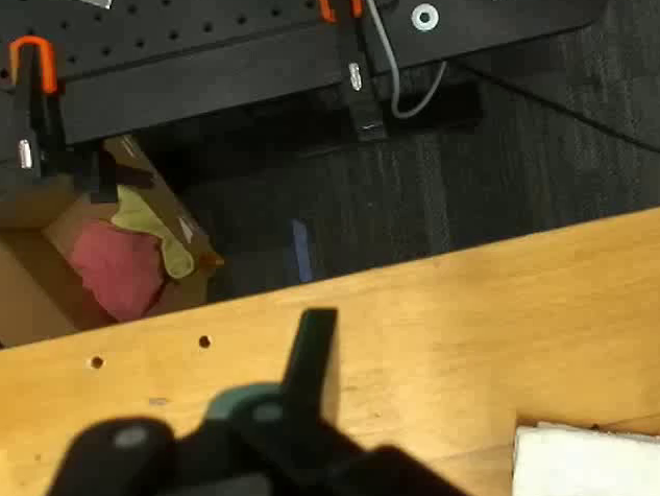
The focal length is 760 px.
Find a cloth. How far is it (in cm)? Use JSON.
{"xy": [114, 254], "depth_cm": 109.0}
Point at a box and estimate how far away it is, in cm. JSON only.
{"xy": [7, 272], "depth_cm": 98.6}
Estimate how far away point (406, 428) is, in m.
0.55
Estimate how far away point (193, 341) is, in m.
0.55
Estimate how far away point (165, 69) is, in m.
0.55
